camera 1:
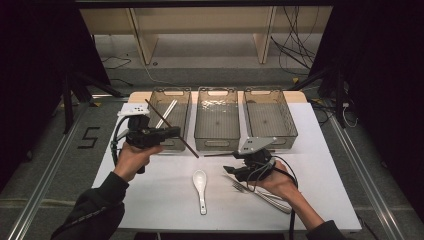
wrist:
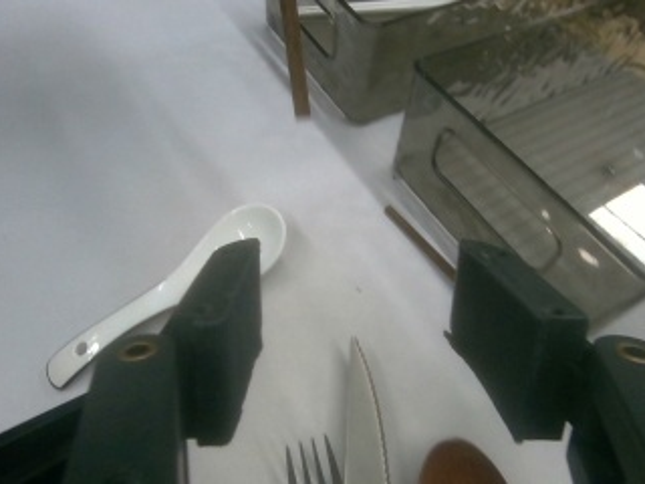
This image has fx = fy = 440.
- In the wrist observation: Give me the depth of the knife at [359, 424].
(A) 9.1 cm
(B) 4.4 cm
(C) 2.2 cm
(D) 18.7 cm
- (D)
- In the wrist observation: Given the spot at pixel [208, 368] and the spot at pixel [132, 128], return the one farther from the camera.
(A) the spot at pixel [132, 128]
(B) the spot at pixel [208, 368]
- (A)
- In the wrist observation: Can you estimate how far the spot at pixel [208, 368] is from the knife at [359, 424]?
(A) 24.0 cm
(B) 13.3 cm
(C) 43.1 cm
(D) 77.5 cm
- (B)
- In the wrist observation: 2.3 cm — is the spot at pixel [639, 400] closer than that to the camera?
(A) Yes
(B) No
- (B)
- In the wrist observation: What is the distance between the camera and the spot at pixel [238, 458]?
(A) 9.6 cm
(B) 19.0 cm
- (B)
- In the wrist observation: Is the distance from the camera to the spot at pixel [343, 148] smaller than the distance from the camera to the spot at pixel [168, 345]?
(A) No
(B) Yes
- (A)
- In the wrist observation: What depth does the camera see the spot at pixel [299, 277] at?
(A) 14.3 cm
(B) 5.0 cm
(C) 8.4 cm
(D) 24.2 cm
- (D)
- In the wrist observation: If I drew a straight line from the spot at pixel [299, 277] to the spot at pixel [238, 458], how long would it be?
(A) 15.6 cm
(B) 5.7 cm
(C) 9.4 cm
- (C)
